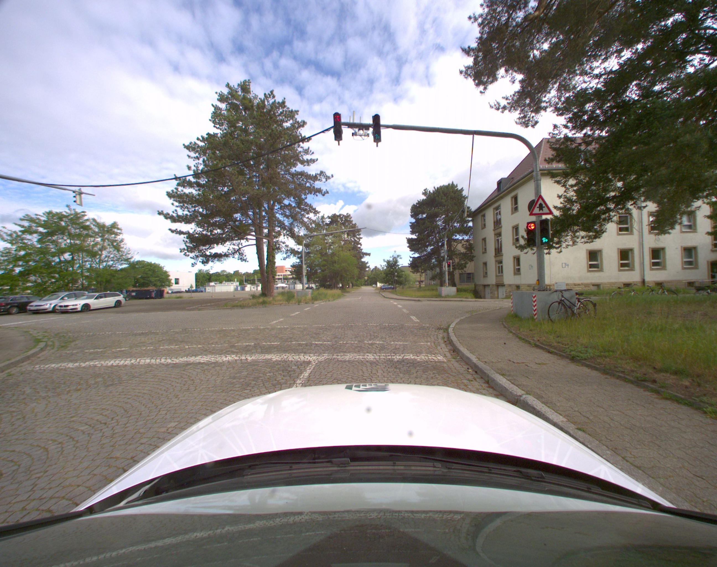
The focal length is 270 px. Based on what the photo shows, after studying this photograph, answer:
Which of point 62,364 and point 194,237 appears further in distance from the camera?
point 194,237

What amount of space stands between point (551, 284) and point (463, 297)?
30.2ft

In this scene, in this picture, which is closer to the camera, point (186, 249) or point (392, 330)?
point (392, 330)

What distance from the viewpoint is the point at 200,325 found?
11626 mm

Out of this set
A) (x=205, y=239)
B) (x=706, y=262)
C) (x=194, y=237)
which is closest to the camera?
(x=194, y=237)

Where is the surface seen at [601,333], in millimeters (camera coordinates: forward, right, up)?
(6094, 5415, -1147)

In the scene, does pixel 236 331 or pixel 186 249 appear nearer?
pixel 236 331

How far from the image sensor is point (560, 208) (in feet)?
42.4

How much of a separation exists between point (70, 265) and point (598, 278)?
51.8 m

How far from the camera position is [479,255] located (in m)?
41.0

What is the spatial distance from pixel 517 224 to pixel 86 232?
156ft

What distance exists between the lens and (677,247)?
25888 mm

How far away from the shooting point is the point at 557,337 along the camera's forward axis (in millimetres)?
5868

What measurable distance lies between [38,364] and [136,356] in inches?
85.9

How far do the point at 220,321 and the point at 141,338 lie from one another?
12.1 feet

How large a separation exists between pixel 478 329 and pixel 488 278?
33102mm

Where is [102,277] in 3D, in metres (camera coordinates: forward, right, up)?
(29.85, -29.06, 0.44)

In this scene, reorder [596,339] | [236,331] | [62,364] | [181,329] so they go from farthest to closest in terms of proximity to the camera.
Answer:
[181,329] → [236,331] → [62,364] → [596,339]

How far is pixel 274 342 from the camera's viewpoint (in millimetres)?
7337

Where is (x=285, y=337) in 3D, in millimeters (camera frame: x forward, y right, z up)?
(7928, -2298, -1626)

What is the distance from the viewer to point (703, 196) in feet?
37.5

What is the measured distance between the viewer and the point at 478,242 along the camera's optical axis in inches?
1611

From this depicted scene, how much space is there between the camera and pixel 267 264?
2599cm
